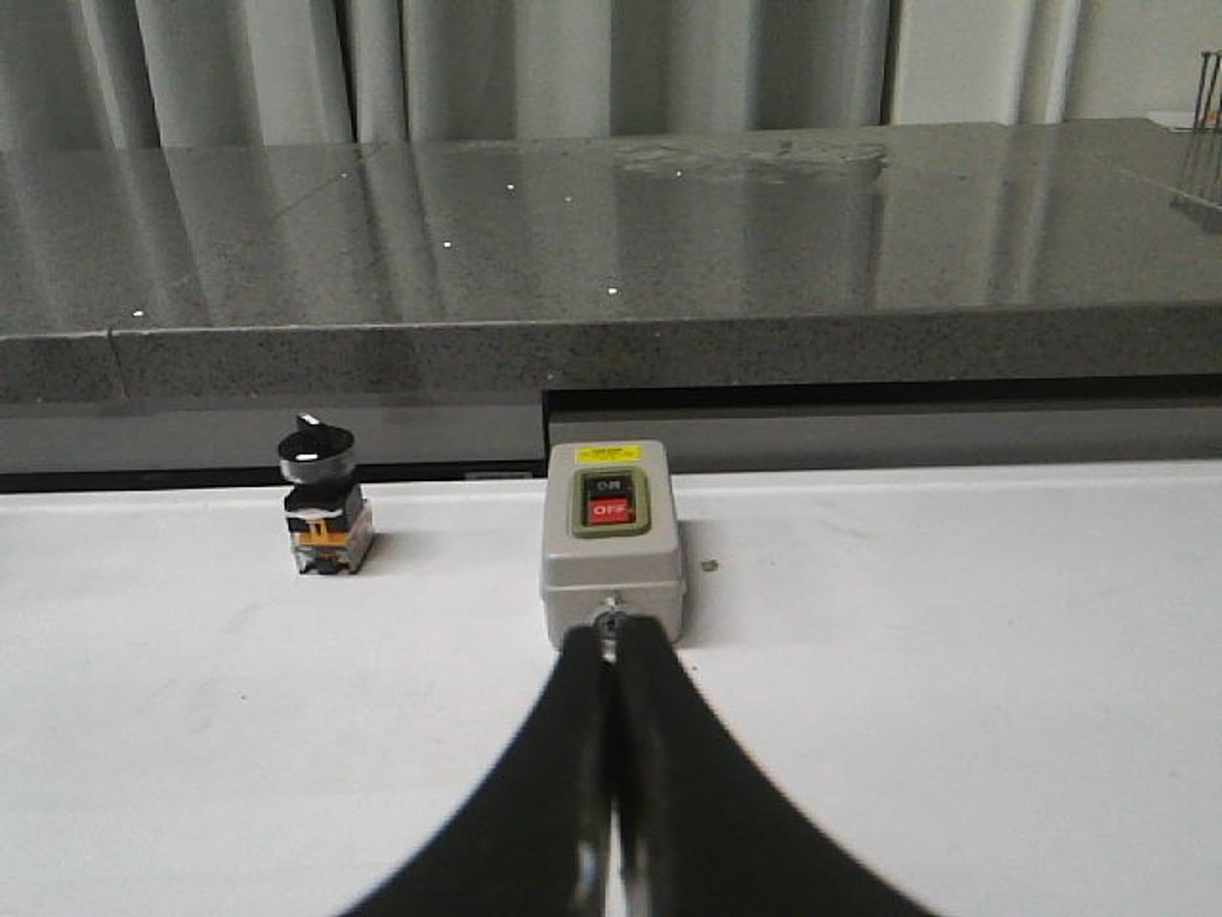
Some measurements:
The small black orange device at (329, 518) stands 0.069 m high.
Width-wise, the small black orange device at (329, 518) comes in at 0.032 m.
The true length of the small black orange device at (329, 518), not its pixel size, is 0.072 m.
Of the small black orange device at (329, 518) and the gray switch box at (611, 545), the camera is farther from the small black orange device.
